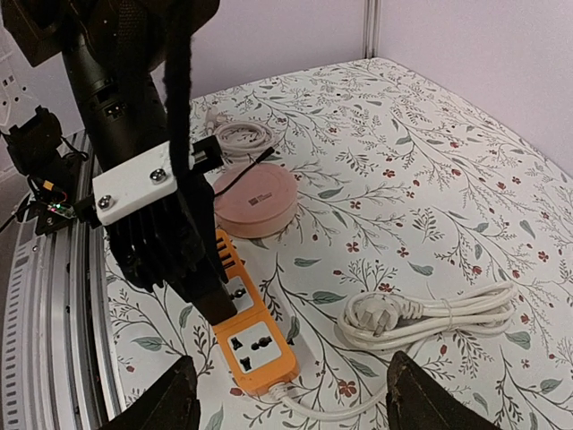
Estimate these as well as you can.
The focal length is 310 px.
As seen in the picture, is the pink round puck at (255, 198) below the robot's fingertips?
no
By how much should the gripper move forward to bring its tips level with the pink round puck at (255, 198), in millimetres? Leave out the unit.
246
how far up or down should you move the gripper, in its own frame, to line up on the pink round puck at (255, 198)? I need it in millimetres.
down 37
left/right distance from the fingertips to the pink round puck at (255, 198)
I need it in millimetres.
left 35
